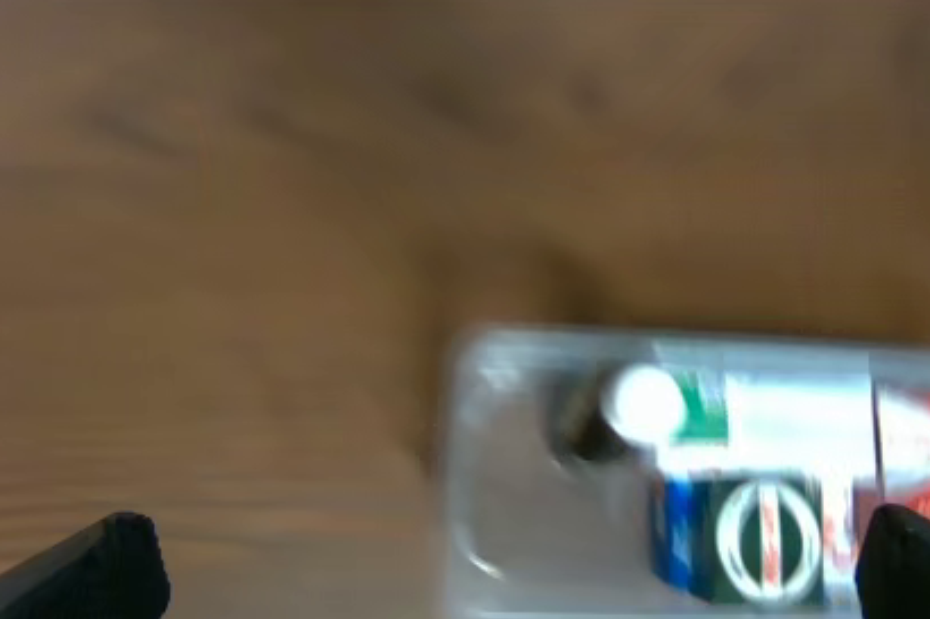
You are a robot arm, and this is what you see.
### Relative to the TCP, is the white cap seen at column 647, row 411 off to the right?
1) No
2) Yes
2

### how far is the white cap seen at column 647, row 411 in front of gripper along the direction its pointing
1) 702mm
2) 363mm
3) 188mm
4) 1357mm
3

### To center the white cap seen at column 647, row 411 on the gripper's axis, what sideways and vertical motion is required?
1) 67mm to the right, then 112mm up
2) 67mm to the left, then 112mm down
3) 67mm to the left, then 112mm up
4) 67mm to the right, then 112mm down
4

